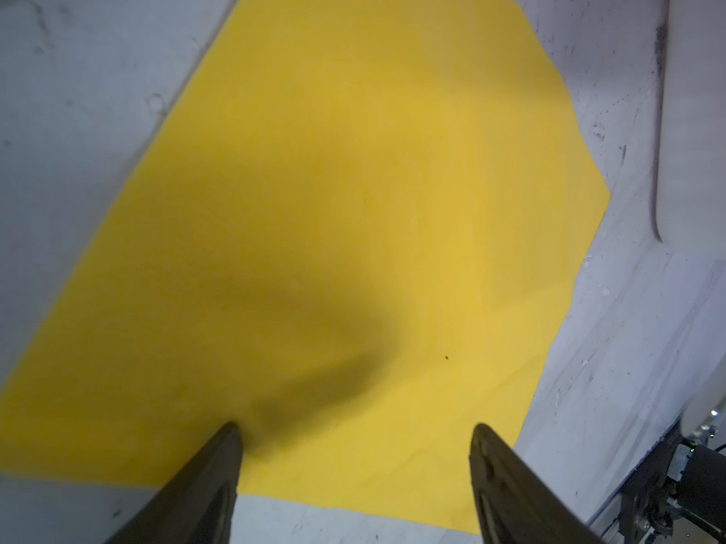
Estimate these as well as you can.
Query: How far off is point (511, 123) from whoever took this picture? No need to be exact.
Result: 5 inches
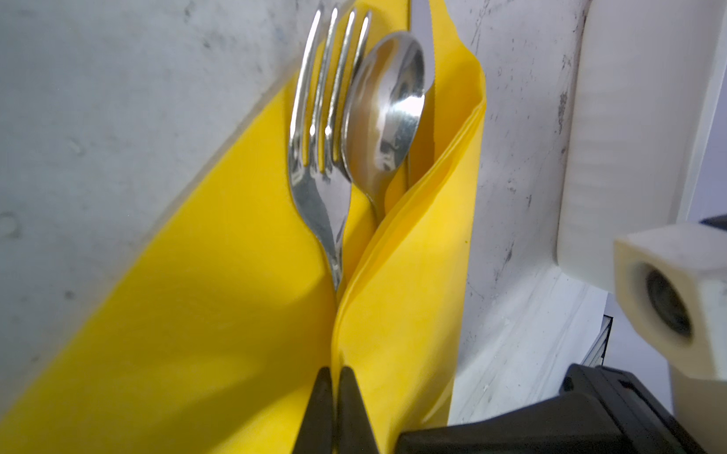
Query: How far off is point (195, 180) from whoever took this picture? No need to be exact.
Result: 3 inches
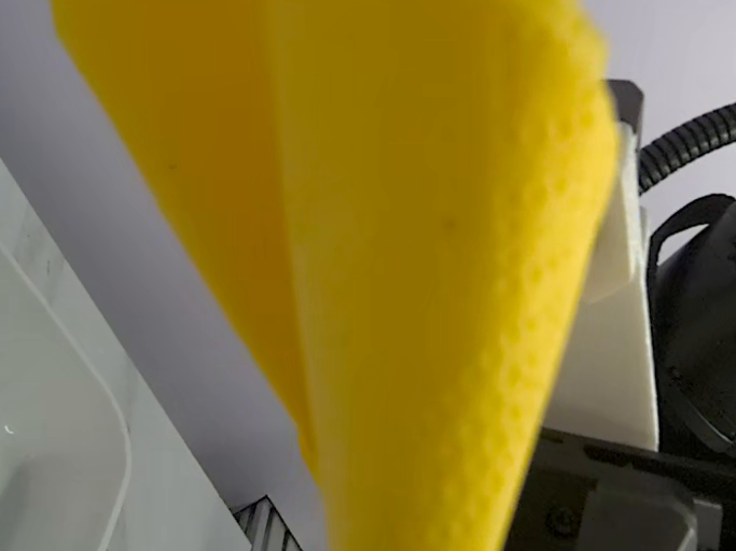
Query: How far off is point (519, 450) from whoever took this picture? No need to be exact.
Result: 3 inches
